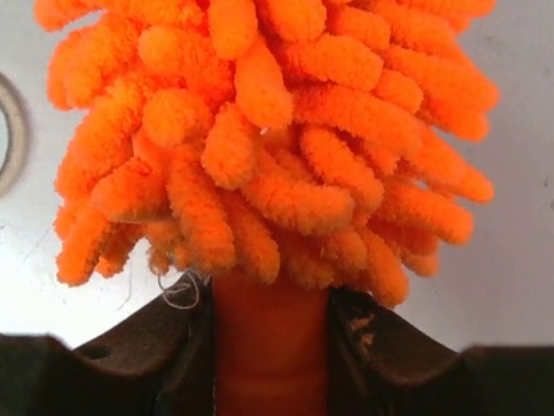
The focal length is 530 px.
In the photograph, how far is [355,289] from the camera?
0.110m

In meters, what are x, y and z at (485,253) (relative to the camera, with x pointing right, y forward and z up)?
(0.145, 0.368, -0.032)

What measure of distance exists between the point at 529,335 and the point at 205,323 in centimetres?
35.2

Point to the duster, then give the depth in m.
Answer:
(254, 111), 0.086 m

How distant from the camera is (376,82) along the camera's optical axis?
9.2 cm

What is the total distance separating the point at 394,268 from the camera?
10.8 cm

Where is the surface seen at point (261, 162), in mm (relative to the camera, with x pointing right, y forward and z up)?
(-3, 93, 8)

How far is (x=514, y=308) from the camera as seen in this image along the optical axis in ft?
1.229

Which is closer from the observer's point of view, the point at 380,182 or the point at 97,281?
the point at 380,182

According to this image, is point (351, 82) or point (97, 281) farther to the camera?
point (97, 281)

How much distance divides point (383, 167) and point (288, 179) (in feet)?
0.063

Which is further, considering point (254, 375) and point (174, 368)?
point (254, 375)

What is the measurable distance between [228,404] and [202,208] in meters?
0.044

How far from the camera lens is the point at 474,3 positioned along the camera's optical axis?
10.0 centimetres

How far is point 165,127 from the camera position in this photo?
0.086 m

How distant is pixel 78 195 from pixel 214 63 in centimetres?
3.5

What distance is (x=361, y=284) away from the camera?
0.354 ft

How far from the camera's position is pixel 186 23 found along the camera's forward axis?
3.47 inches
